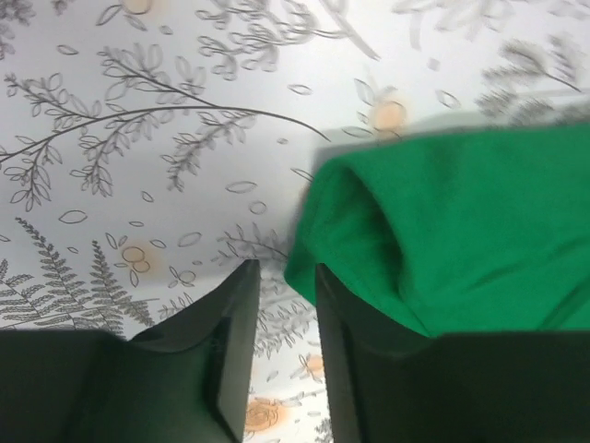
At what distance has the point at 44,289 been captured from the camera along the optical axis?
0.154 meters

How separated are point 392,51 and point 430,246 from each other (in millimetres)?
74

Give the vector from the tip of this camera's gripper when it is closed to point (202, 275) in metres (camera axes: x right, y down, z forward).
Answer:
(-0.036, 0.004, 0.011)

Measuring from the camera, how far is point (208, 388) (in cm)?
6.6

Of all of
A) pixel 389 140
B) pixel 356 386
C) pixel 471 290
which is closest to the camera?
pixel 356 386

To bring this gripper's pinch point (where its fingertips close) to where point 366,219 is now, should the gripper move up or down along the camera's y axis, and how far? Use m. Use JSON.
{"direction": "up", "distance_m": 0.020}

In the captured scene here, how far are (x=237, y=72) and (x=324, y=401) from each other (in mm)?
182

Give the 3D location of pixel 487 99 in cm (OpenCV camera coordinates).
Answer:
(7.7, -4.9, 13.9)

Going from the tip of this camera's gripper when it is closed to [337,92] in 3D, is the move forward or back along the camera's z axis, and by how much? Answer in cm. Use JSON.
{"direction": "back", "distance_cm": 1.8}

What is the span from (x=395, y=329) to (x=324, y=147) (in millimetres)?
82

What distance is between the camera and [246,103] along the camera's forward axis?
0.129 meters

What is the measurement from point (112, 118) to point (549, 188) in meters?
0.170

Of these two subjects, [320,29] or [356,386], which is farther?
[320,29]

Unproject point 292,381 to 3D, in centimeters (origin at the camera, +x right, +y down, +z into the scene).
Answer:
(0.3, 8.6, 19.8)

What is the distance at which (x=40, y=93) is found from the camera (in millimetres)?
120

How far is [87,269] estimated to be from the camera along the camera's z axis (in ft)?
0.499

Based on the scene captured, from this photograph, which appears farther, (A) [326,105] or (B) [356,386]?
(A) [326,105]

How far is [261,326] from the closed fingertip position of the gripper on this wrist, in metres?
0.044

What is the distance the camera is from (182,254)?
0.505ft

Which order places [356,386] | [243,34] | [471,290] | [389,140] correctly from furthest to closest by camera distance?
[471,290] → [389,140] → [243,34] → [356,386]

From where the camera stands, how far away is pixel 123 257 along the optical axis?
0.152 m

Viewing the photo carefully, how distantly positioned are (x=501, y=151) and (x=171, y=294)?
0.486 ft

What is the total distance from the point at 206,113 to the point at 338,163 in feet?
0.169

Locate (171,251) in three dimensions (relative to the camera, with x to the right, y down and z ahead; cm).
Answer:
(-4.9, 1.1, 15.3)

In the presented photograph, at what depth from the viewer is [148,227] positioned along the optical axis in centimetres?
14.7

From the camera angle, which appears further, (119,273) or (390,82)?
(119,273)

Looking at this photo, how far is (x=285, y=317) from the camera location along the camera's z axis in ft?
0.581
